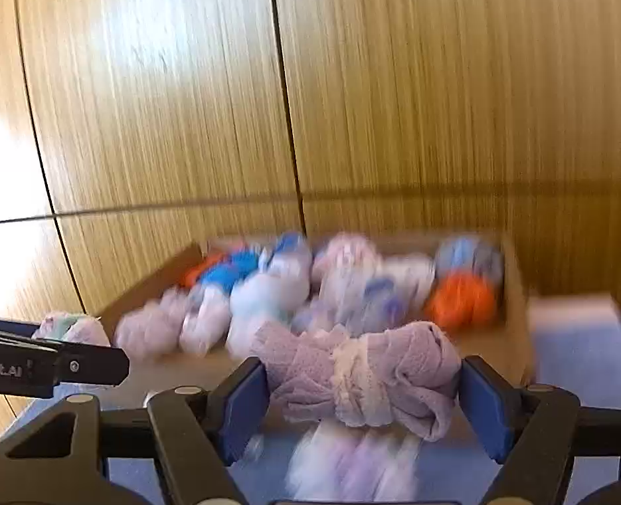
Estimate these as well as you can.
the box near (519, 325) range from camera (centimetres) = 27.0
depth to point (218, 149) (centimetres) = 44.2
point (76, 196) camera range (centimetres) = 50.7
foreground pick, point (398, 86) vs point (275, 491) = point (275, 491)
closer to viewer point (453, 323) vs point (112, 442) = point (112, 442)
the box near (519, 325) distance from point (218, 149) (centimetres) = 30.7
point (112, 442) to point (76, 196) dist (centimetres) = 49.8
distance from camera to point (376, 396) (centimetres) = 11.1
